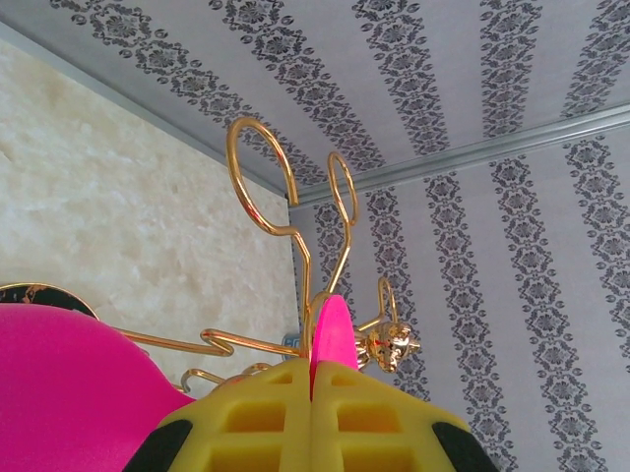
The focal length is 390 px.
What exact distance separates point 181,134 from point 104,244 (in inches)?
10.11

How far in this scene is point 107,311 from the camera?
1.374 feet

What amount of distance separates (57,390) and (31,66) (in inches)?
16.06

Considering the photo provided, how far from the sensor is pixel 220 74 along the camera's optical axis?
517mm

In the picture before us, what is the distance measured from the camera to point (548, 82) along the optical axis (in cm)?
61.5

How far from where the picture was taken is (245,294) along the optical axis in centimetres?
67.1

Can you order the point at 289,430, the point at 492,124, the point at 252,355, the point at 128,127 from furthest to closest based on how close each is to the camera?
the point at 492,124 > the point at 252,355 > the point at 128,127 > the point at 289,430

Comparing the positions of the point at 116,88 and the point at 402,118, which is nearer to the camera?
the point at 116,88

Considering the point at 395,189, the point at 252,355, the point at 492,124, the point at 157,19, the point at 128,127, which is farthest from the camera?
the point at 395,189

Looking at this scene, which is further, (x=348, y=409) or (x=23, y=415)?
(x=23, y=415)

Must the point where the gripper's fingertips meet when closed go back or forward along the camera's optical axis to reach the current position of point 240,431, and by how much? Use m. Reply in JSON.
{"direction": "back", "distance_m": 0.022}

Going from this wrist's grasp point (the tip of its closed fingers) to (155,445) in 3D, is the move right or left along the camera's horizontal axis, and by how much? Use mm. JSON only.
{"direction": "left", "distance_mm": 23}

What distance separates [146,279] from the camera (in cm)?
47.6

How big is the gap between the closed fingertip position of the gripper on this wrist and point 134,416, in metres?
0.07

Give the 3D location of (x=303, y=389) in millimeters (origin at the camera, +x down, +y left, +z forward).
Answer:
(29, 1, 74)

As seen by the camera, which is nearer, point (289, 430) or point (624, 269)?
point (289, 430)

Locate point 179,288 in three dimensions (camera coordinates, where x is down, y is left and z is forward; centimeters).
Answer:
(6.7, 17.5, 52.7)

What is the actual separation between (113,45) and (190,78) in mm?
99

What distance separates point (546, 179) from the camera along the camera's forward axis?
0.75m

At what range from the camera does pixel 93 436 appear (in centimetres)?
11.8

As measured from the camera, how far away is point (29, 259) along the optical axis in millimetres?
354

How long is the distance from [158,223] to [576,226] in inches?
28.62

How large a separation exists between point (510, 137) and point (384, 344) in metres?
0.73

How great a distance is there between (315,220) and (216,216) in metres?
0.35

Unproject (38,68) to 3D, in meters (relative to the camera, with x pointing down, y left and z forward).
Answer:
(-0.178, 0.281, 0.398)

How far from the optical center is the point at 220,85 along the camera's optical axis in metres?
0.54

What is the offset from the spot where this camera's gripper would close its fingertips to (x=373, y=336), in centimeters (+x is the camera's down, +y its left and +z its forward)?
(1.6, -3.3, 10.7)
